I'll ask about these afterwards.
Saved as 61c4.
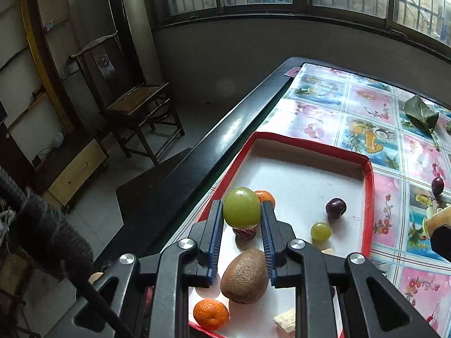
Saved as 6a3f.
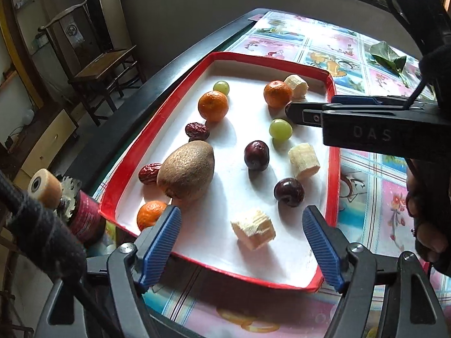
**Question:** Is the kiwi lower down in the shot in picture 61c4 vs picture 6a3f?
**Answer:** yes

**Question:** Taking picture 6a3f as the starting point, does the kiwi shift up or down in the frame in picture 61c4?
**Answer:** down

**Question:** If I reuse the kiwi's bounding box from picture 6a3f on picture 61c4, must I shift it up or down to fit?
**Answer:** down

